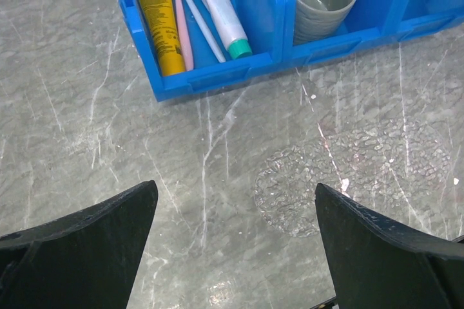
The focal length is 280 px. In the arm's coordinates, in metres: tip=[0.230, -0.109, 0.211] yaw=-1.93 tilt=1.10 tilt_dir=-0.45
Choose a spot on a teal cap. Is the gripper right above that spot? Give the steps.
Teal cap: at (240, 51)
Spot straight below the gripper: (213, 203)
Error right in the image ≈ 0.023 m
Error up in the image ≈ 0.185 m
Image right, in the arm's axes = (cos(yaw), sin(yaw)) = (cos(-1.93), sin(-1.93)) = (-0.352, -0.936)
Image up, in the arm's axes = (-sin(yaw), cos(yaw)) = (0.936, -0.352)
Move = error right * image right + error up * image up = 0.023 * (-0.352, -0.936) + 0.185 * (0.936, -0.352) = (0.165, -0.087) m
Target = tip + move = (0.230, -0.109) + (0.165, -0.087) = (0.395, -0.196) m
Length of the move = sqrt(0.165^2 + (-0.087)^2) = 0.187 m
Lined up (within 0.02 m)? 0.187 >= 0.02, so no
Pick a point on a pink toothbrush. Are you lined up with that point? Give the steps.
Pink toothbrush: at (181, 18)
Spot straight below the gripper: (213, 203)
Error right in the image ≈ -0.052 m
Error up in the image ≈ 0.237 m
Image right, in the arm's axes = (cos(yaw), sin(yaw)) = (cos(-1.93), sin(-1.93)) = (-0.352, -0.936)
Image up, in the arm's axes = (-sin(yaw), cos(yaw)) = (0.936, -0.352)
Move = error right * image right + error up * image up = -0.052 * (-0.352, -0.936) + 0.237 * (0.936, -0.352) = (0.240, -0.035) m
Target = tip + move = (0.230, -0.109) + (0.240, -0.035) = (0.470, -0.144) m
Length of the move = sqrt(0.240^2 + (-0.035)^2) = 0.243 m
Lined up (within 0.02 m)? 0.243 >= 0.02, so no
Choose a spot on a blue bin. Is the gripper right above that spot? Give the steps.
Blue bin: at (384, 22)
Spot straight below the gripper: (213, 203)
Error right in the image ≈ 0.199 m
Error up in the image ≈ 0.222 m
Image right, in the arm's axes = (cos(yaw), sin(yaw)) = (cos(-1.93), sin(-1.93)) = (-0.352, -0.936)
Image up, in the arm's axes = (-sin(yaw), cos(yaw)) = (0.936, -0.352)
Move = error right * image right + error up * image up = 0.199 * (-0.352, -0.936) + 0.222 * (0.936, -0.352) = (0.138, -0.264) m
Target = tip + move = (0.230, -0.109) + (0.138, -0.264) = (0.368, -0.373) m
Length of the move = sqrt(0.138^2 + (-0.264)^2) = 0.298 m
Lined up (within 0.02 m)? 0.298 >= 0.02, so no
